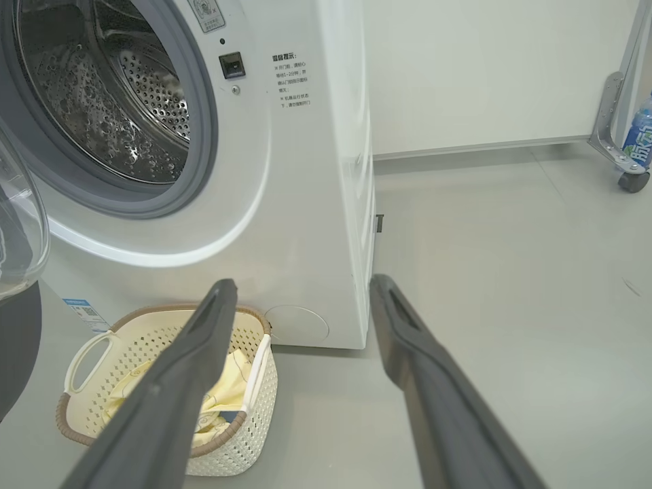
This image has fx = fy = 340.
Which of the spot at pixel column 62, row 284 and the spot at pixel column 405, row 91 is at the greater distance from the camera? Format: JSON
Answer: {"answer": "spot at pixel column 405, row 91"}
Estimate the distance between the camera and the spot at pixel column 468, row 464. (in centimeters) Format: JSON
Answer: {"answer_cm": 5.8}
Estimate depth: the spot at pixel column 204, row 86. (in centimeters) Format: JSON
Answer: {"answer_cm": 35.1}
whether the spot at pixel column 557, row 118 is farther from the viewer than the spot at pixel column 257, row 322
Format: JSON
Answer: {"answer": true}
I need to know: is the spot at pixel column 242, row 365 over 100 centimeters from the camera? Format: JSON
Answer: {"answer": false}
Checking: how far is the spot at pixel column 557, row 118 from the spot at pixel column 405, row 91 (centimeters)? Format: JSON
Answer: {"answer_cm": 40.9}
